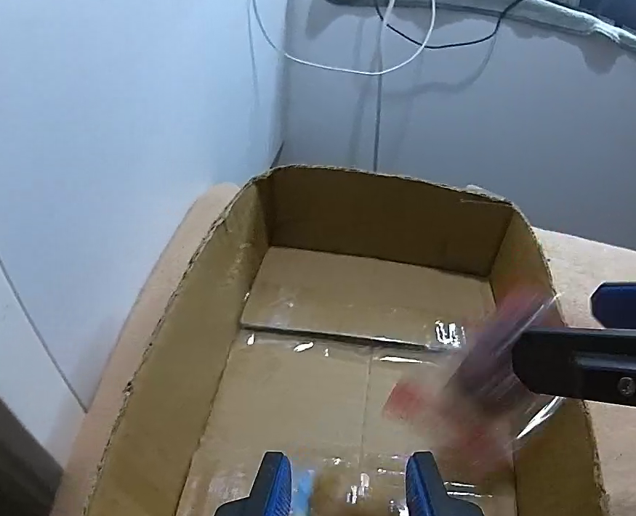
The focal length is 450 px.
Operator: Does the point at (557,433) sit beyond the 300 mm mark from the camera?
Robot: no
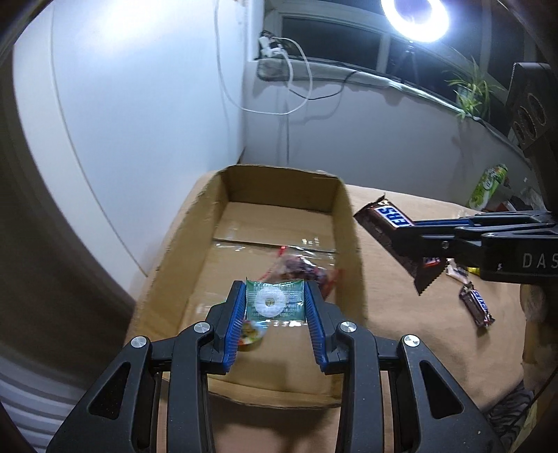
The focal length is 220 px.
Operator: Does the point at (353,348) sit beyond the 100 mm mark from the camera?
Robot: no
